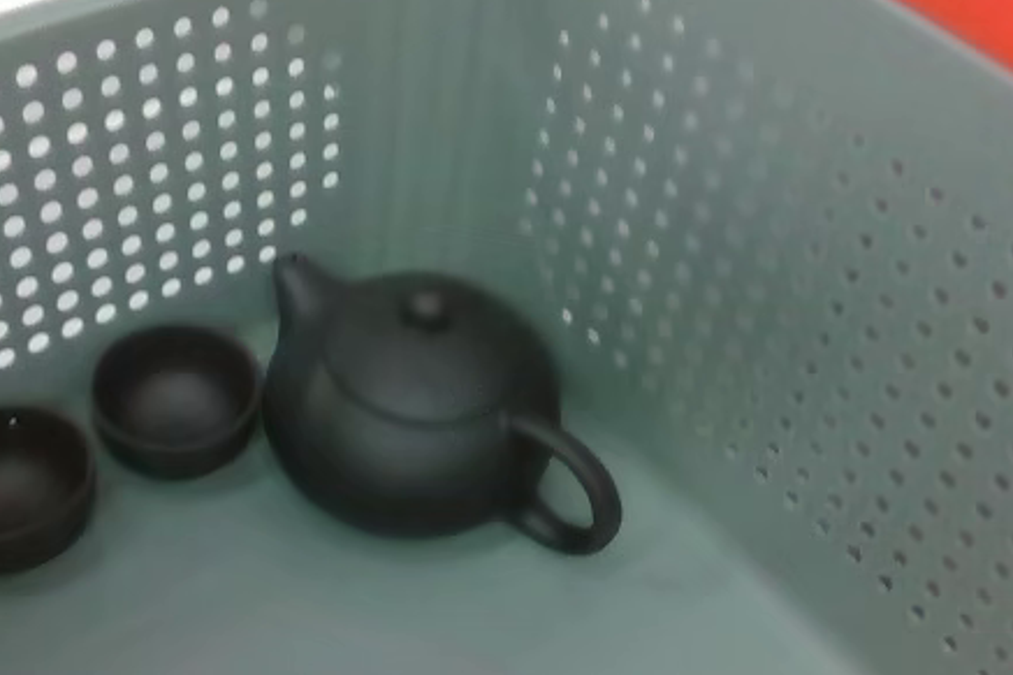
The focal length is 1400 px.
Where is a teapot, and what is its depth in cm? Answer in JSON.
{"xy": [418, 409], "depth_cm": 37.1}
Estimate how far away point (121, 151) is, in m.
0.366
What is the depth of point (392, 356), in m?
0.380
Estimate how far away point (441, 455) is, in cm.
37.1
